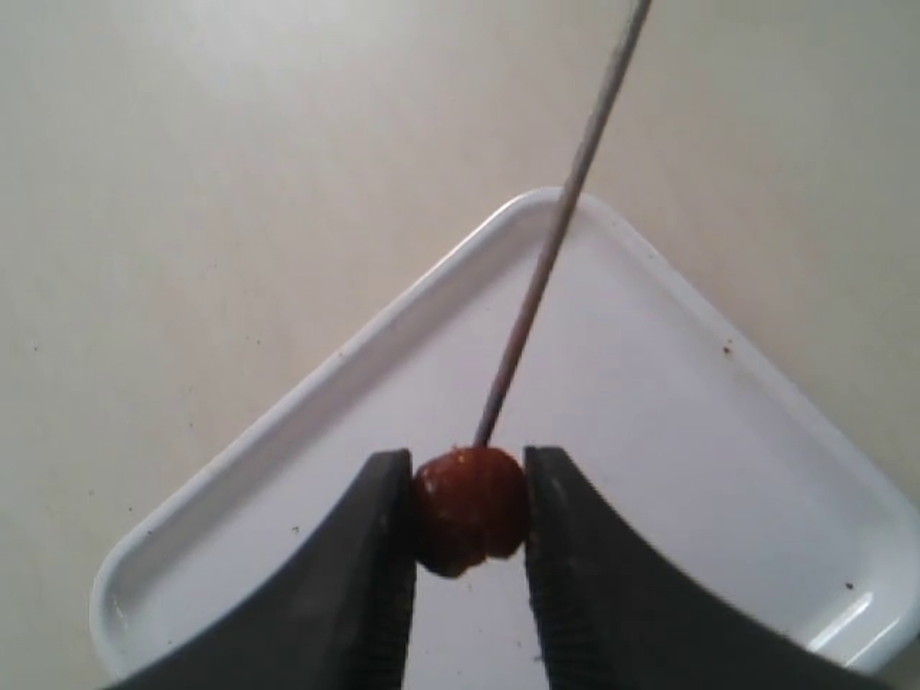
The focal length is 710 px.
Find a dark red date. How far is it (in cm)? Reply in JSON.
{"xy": [470, 489], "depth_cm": 11.0}
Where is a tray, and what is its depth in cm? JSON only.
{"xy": [695, 437], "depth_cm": 24.8}
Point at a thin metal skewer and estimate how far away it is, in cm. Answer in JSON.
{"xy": [621, 58], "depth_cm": 27.9}
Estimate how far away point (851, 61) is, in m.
0.262
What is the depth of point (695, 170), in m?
0.267
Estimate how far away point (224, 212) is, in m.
0.307
